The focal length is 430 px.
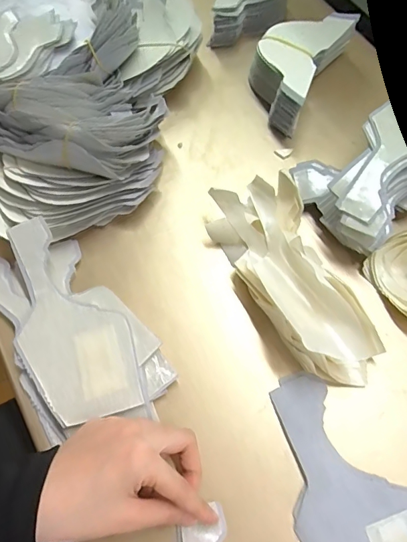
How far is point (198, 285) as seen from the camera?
0.40 metres

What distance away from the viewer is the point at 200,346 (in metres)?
0.38

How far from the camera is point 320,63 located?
0.46 m

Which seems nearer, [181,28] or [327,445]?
[327,445]

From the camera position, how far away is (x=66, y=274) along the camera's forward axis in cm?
39.0

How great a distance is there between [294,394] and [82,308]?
19.2 centimetres

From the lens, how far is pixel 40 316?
366 millimetres

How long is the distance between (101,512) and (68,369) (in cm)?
11.6

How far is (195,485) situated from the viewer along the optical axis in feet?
1.04

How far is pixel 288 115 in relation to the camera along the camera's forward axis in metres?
0.44

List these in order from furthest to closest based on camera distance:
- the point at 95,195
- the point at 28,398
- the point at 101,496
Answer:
the point at 95,195
the point at 28,398
the point at 101,496

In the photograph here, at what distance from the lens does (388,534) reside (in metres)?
0.30

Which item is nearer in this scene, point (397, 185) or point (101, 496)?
point (101, 496)

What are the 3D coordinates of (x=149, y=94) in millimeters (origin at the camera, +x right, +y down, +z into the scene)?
(-58, -191, 459)

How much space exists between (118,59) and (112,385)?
33.0 centimetres

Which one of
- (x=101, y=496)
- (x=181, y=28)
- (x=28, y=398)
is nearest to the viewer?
(x=101, y=496)

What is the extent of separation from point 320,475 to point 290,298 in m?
0.14

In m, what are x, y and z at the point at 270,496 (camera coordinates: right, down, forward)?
(0.051, 0.172, 0.324)

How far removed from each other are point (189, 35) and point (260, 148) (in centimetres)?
14.1

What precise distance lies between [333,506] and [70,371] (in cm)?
22.6

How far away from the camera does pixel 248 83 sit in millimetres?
497

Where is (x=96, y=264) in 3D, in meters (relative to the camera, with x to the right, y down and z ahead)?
(-0.101, -0.006, 0.403)

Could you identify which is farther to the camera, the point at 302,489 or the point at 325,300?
the point at 325,300
